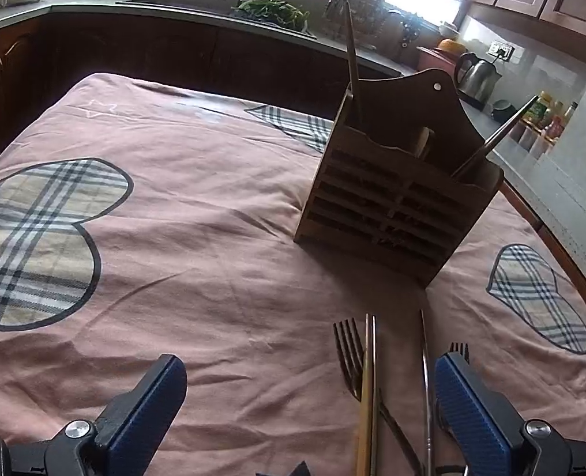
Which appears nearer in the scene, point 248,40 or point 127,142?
point 127,142

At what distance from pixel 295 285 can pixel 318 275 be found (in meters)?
0.03

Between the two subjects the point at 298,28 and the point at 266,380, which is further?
the point at 298,28

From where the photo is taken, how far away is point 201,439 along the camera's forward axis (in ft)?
0.53

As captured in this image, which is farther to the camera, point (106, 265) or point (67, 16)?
point (67, 16)

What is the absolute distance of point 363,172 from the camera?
0.28 metres

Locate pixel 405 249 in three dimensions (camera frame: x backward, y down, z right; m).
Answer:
(-0.316, 0.010, 0.103)

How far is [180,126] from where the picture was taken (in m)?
0.43

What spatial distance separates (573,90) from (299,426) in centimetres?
150.6

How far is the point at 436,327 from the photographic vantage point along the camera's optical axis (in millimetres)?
291

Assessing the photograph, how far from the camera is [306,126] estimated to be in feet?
1.82

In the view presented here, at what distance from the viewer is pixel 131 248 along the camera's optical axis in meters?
0.25

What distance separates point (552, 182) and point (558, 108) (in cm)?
52.8

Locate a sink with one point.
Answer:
[189, 8]

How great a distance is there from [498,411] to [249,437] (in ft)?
0.47

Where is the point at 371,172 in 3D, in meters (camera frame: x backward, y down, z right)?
(-0.276, -0.053, 0.062)

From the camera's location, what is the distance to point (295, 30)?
130.3 cm

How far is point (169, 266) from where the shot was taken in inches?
9.81

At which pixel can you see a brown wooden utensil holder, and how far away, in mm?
(397, 205), 289 mm
